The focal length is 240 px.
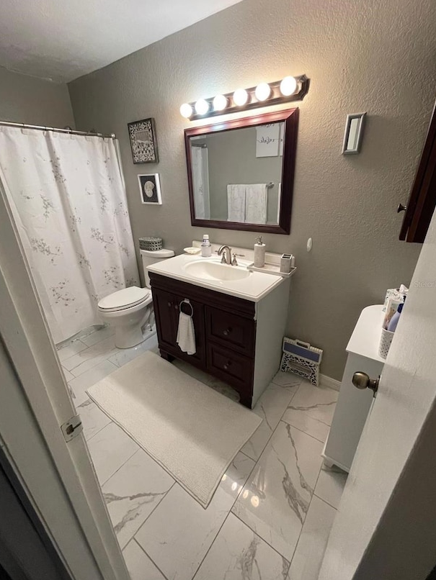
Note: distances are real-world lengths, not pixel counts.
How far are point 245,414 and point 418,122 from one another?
179 cm

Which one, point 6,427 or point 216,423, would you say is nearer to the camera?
point 6,427

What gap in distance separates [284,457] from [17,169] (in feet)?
8.51

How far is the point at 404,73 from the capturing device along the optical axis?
1032 millimetres

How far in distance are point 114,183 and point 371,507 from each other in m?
2.64

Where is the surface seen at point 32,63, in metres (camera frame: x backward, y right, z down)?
(-1.85, -1.45, -1.78)

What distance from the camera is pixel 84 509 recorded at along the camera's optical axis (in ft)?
1.96

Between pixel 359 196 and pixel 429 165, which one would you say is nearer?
pixel 429 165

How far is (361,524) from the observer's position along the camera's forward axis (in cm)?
46

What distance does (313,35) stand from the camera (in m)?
1.16

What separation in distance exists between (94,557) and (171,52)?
8.21 ft

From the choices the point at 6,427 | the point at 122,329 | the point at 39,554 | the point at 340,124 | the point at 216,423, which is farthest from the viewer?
the point at 122,329

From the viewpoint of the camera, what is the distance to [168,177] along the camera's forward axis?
1962 mm

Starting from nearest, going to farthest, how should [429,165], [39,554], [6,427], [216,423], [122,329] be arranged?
[6,427] → [39,554] → [429,165] → [216,423] → [122,329]

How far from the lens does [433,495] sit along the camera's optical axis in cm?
26

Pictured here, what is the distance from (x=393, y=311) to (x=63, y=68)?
295 centimetres

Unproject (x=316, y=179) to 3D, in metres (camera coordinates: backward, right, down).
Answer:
(-1.37, 0.57, -0.64)

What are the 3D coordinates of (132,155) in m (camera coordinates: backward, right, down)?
(-2.11, -0.75, -1.21)

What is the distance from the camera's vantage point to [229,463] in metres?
1.30

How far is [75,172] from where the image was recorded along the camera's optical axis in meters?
2.04

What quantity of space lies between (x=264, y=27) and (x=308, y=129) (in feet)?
1.93

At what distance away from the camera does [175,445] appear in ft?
4.58

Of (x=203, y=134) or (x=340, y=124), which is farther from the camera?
(x=203, y=134)
